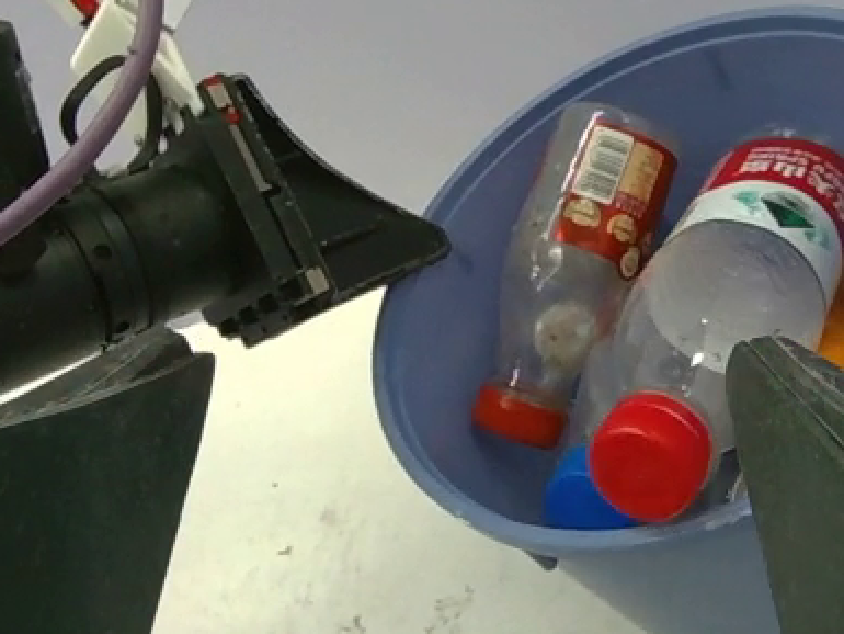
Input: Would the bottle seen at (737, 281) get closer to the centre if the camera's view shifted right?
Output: Yes
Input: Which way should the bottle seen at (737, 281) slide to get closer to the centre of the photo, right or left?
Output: Left
